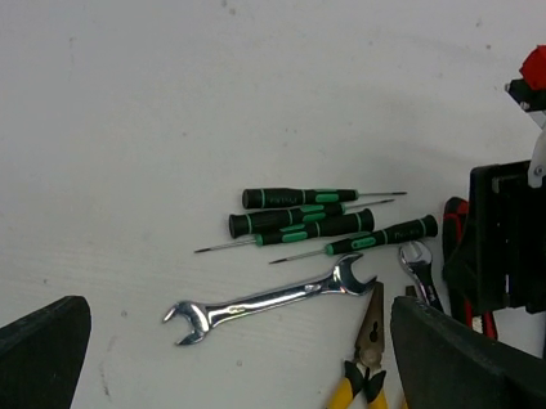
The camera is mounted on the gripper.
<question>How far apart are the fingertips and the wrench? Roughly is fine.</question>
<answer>236 mm</answer>
